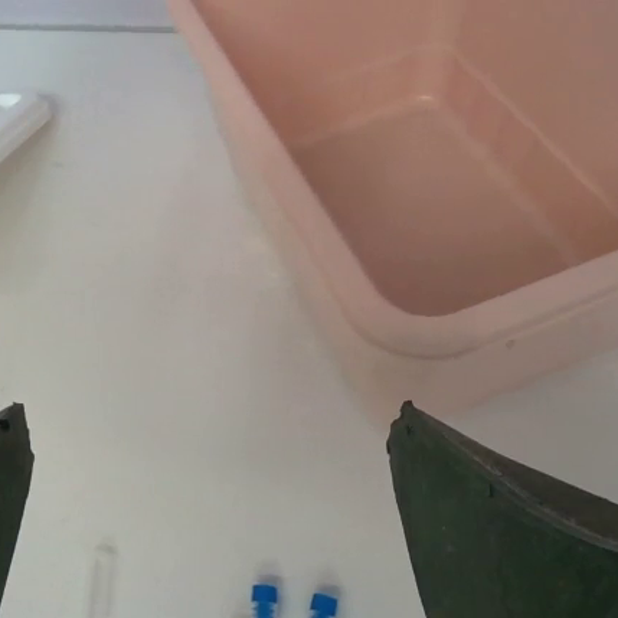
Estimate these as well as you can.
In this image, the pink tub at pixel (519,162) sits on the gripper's right.
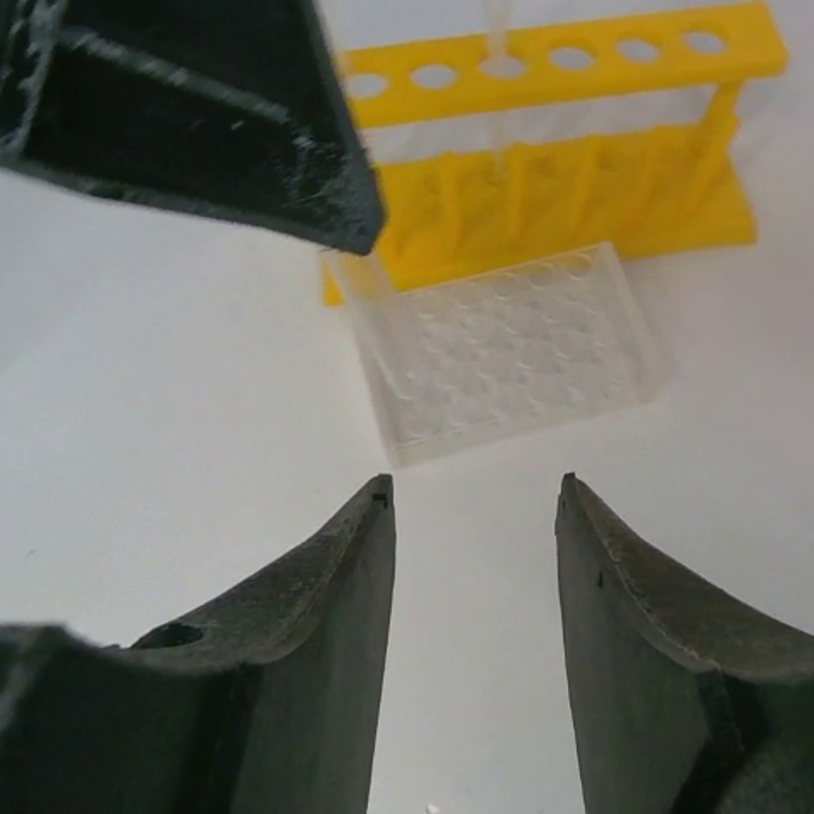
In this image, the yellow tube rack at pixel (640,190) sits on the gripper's right.
